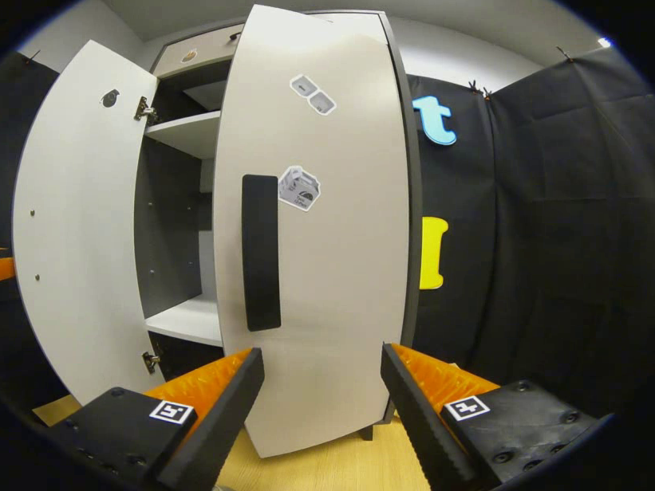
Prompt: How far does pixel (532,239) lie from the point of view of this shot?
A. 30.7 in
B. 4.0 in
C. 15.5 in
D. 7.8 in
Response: A. 30.7 in

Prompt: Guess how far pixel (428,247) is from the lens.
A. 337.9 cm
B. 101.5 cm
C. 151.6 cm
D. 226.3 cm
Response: B. 101.5 cm

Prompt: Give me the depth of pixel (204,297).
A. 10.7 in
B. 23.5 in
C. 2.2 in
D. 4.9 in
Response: B. 23.5 in

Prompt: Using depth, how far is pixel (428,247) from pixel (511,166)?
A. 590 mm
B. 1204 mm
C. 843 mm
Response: A. 590 mm

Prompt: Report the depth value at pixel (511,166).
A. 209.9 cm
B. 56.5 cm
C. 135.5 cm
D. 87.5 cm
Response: D. 87.5 cm

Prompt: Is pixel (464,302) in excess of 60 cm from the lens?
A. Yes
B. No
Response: A. Yes

